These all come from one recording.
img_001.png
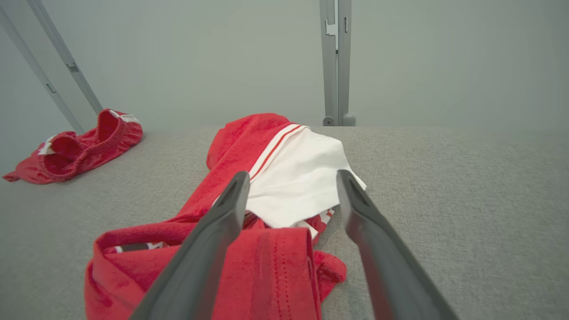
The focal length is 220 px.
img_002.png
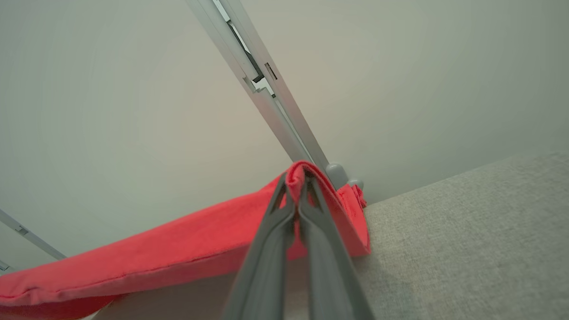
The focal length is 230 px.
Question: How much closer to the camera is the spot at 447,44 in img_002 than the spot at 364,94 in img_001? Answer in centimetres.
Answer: 24.7 cm

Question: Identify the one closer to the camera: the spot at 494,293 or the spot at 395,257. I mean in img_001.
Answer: the spot at 395,257

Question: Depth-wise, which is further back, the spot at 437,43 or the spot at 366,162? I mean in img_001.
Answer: the spot at 437,43

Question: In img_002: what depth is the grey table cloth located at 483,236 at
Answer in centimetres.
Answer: roughly 15.5 cm

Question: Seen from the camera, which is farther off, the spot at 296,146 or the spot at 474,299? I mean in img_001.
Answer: the spot at 296,146

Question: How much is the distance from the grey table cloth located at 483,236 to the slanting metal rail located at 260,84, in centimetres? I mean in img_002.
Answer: roughly 41.6 cm

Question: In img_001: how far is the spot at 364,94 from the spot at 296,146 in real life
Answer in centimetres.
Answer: roughly 50.0 cm

